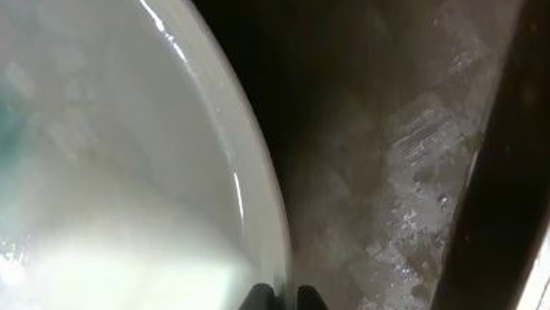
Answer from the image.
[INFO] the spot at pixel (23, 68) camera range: 10.9 centimetres.
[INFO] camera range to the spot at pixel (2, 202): 12.3 centimetres.
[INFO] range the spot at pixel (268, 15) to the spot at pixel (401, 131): 3.7 centimetres.
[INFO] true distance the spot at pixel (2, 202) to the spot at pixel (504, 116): 12.3 centimetres.
